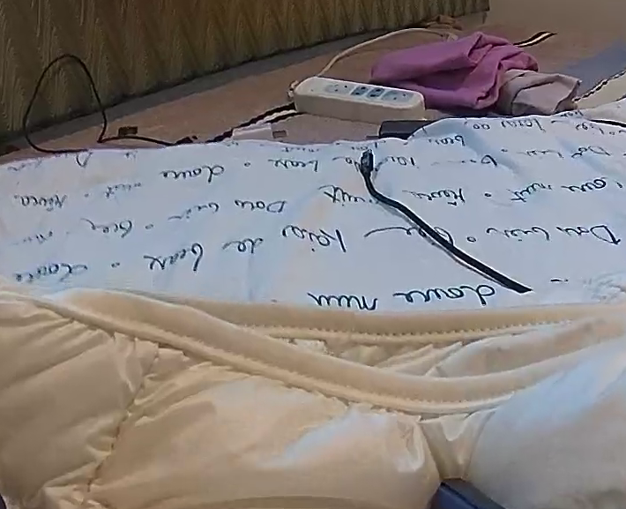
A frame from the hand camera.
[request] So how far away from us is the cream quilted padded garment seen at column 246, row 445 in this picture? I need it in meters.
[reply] ~0.137 m.
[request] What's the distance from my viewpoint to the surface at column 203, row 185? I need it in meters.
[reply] ~0.474 m.
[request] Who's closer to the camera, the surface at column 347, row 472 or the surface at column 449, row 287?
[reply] The surface at column 347, row 472.
